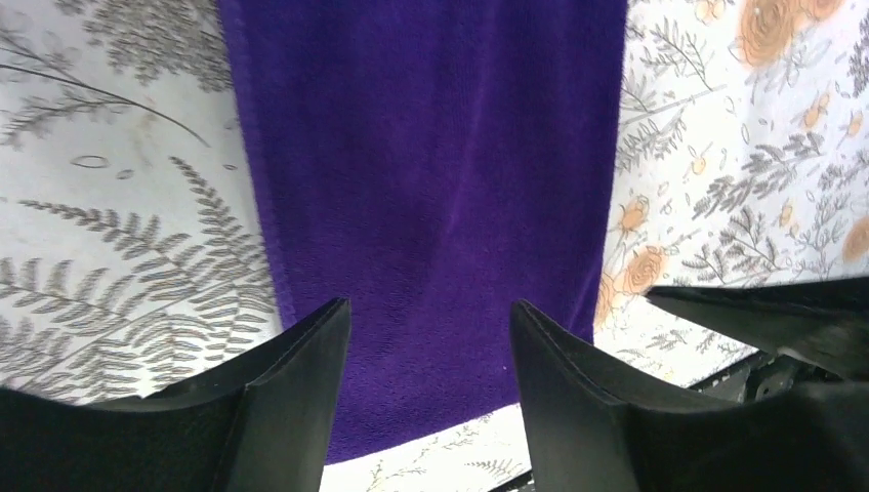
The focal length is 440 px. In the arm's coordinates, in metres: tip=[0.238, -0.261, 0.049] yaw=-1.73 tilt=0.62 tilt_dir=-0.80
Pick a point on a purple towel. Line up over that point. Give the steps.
Purple towel: pixel (429, 107)
Going straight down, the gripper lands at: (392, 264)
Gap right in the picture ~ 0.015 m
Gap up in the picture ~ 0.061 m
Picture right, in the arm's axes = (cos(yaw), sin(yaw)) = (cos(-1.73), sin(-1.73)) = (-0.159, -0.987)
Picture up, in the arm's axes = (-sin(yaw), cos(yaw)) = (0.987, -0.159)
Move = gap right * picture right + gap up * picture up = 0.015 * (-0.159, -0.987) + 0.061 * (0.987, -0.159) = (0.058, -0.025) m
Target = tip + move = (0.238, -0.261) + (0.058, -0.025) = (0.296, -0.286) m
Length of the move = sqrt(0.058**2 + (-0.025)**2) = 0.063 m
Lined up before the move (within 0.02 m)? 0.063 >= 0.02, so no
